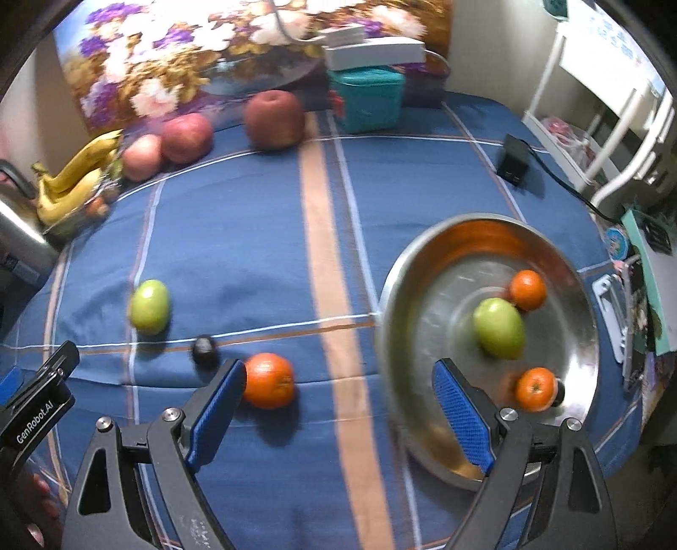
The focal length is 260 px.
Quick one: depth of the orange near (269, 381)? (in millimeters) 158
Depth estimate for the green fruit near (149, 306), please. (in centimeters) 18
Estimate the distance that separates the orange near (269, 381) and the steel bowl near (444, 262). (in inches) 7
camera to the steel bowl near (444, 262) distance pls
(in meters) 0.21
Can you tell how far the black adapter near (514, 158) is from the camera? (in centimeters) 23
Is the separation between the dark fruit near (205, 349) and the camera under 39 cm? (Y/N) Y
